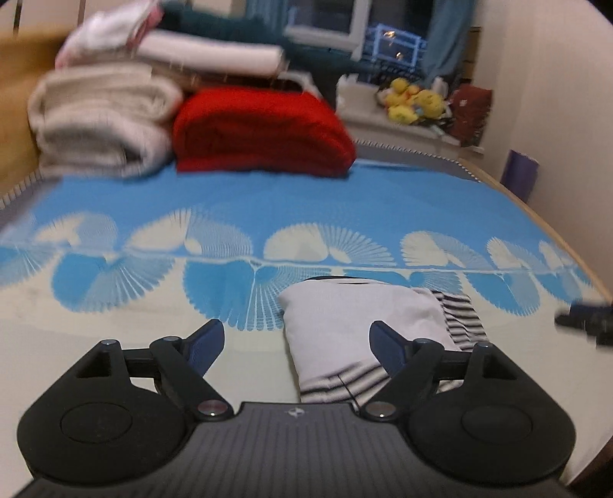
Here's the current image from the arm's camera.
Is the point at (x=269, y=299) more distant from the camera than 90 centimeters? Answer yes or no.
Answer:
No
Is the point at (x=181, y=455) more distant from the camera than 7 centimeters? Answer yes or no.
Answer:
No
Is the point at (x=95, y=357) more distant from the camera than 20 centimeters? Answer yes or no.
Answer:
No
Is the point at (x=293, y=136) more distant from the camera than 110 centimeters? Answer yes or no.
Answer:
No
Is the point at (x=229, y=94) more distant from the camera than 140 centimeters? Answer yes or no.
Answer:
No
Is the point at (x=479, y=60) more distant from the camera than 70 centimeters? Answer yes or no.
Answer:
Yes
